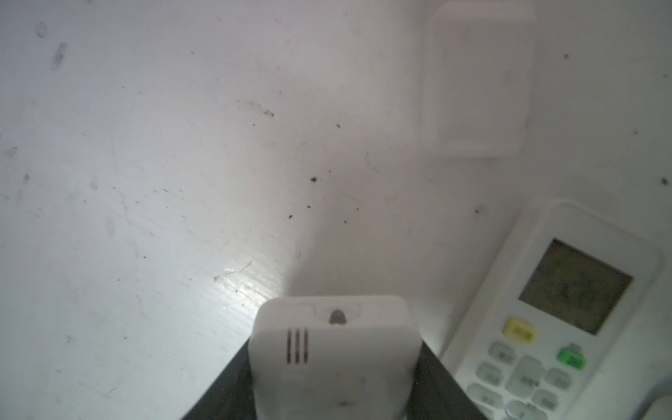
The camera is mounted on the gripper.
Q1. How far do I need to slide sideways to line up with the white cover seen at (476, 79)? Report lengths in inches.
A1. 2.1 in right.

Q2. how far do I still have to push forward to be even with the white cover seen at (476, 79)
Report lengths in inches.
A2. Approx. 1.4 in.

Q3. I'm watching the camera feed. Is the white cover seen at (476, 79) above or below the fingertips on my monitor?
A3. Above.

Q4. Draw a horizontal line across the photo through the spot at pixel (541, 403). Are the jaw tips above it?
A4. Yes.

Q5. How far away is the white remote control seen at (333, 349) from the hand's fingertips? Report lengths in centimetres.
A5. Approx. 2.7 cm.

